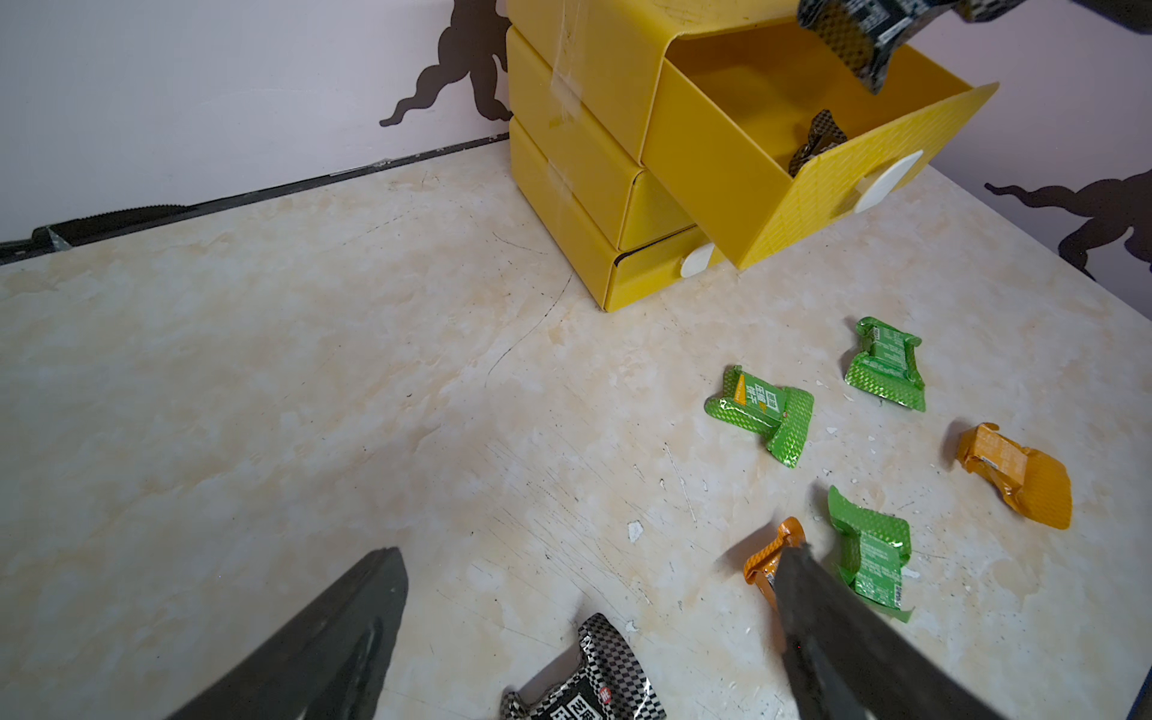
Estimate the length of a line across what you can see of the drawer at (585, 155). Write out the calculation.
Real size ≈ 19.6 cm
Edge pixels: (509, 69), (657, 238)
Apparent size = √((657 − 509)² + (238 − 69)²) = 225 px
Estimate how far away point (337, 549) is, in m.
0.26
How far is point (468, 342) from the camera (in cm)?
35.5
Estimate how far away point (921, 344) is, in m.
0.42
